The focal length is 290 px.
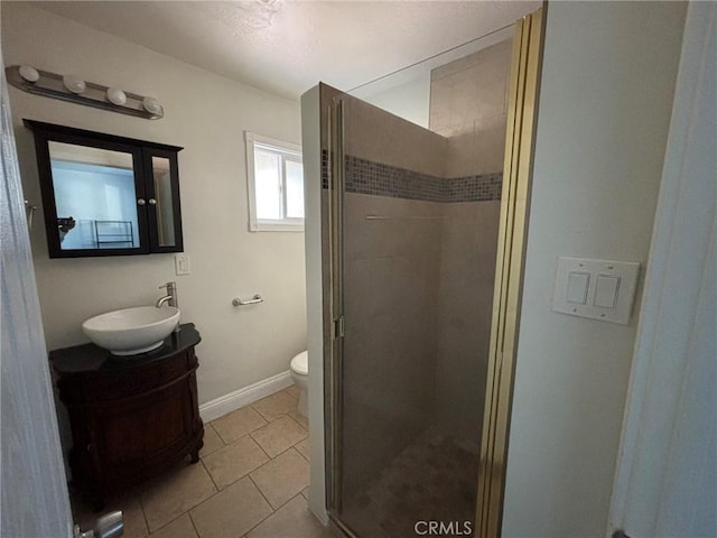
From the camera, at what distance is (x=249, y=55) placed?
1682 mm

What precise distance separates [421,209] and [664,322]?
1425 millimetres

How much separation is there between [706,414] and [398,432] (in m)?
1.67

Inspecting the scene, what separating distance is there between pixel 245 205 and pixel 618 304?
2.14m

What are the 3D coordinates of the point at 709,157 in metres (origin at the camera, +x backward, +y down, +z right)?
(-0.31, -0.12, 0.38)

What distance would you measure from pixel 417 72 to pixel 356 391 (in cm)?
194

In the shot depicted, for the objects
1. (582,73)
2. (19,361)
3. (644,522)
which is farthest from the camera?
(582,73)

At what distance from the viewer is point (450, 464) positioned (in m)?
1.70

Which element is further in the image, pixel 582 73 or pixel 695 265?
pixel 582 73

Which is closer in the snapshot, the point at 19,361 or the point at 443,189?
the point at 19,361

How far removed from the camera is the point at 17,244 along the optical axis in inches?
13.6

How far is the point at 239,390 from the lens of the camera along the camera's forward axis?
2.25m

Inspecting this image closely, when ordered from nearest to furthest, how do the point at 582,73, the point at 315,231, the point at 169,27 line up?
the point at 582,73
the point at 315,231
the point at 169,27

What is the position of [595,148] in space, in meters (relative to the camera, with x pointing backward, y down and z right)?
(-0.51, -0.21, 0.42)

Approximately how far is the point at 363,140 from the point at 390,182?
27 cm

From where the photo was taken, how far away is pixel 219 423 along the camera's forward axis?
2.07 metres

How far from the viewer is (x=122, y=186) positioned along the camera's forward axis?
5.32 feet

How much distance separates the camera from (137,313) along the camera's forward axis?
1.67 meters

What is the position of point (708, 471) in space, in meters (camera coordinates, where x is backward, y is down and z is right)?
(-0.33, 0.23, 0.39)

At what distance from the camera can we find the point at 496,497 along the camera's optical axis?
2.31ft

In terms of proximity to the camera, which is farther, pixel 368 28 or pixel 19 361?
pixel 368 28

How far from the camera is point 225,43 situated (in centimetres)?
157

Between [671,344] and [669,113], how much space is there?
356 mm
